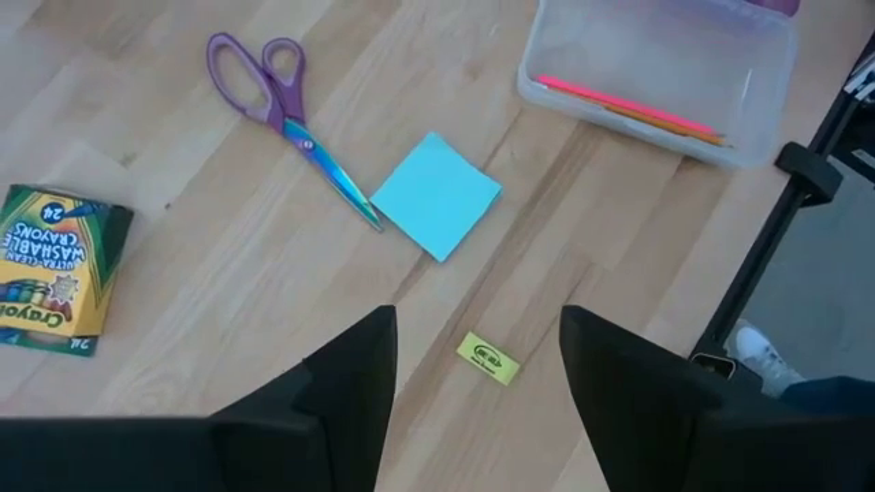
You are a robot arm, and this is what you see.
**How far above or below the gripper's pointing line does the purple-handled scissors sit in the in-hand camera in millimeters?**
up 37 mm

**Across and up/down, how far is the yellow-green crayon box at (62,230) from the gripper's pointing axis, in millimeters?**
left 281 mm, then down 38 mm

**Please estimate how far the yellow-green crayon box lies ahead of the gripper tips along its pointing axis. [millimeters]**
200 mm

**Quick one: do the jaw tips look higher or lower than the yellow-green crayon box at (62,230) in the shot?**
lower

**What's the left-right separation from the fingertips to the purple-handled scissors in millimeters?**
left 140 mm

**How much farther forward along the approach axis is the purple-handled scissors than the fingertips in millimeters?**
275 mm

